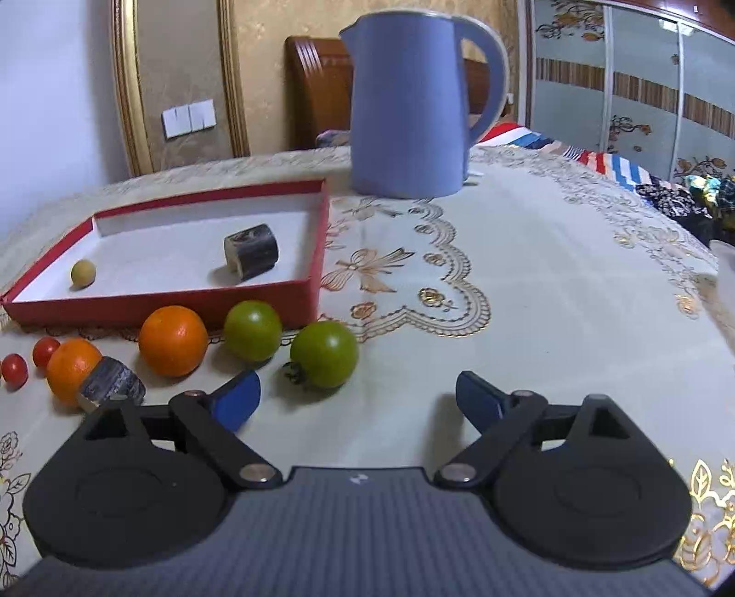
> Does the green tomato at (325, 349) fail to be farther from the camera than the blue kettle at (412, 137)?
yes
> Cutting a taut straight cable from the camera to each object, which object, the blue kettle at (412, 137) or the green tomato at (325, 349), gets the shorter cable?
the green tomato
